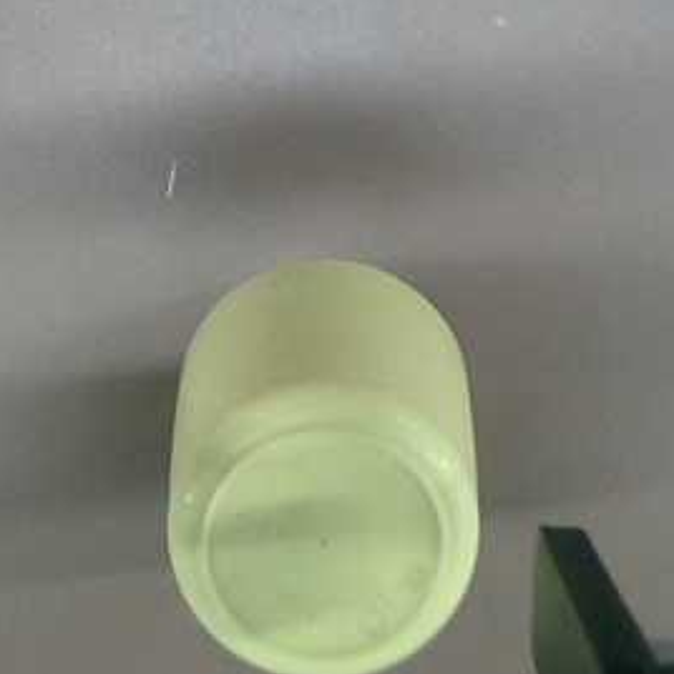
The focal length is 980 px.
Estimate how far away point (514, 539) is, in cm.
26.0
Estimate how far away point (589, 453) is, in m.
0.26
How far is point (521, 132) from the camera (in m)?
0.25
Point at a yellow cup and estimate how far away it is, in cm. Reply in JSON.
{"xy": [325, 486], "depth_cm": 16.8}
